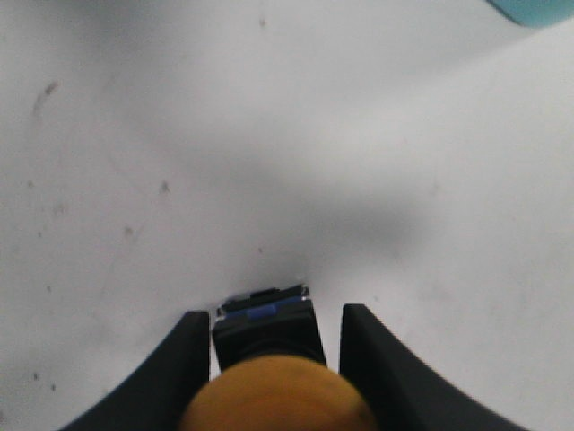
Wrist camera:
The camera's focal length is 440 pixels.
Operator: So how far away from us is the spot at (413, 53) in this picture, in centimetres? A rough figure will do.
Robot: 16 cm
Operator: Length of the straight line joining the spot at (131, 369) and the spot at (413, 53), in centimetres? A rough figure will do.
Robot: 15 cm
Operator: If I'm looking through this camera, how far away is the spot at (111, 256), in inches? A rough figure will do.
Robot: 6 in
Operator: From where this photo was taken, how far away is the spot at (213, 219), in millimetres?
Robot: 160 mm
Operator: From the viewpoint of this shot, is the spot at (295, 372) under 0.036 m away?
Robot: No
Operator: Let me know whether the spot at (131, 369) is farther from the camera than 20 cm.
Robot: No
